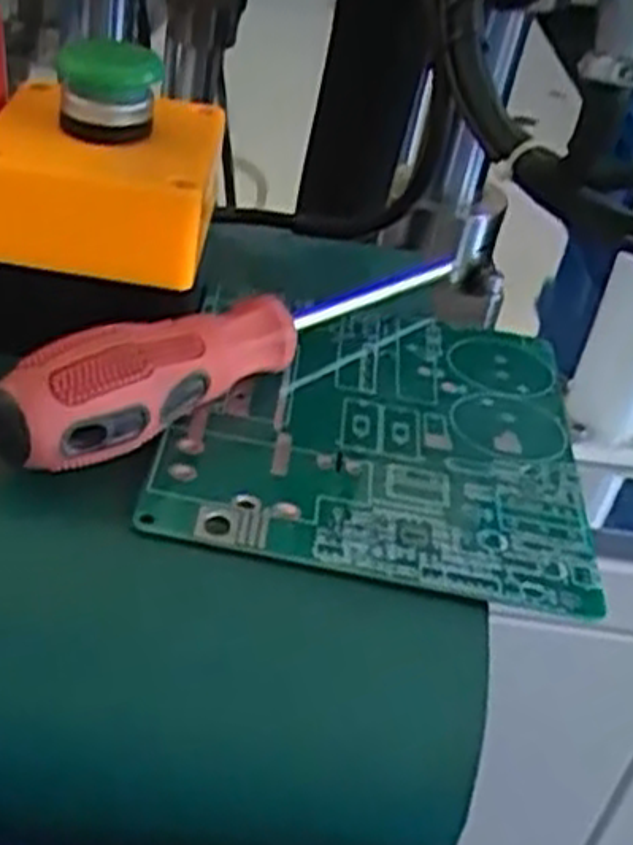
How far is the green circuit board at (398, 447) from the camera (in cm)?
34.2
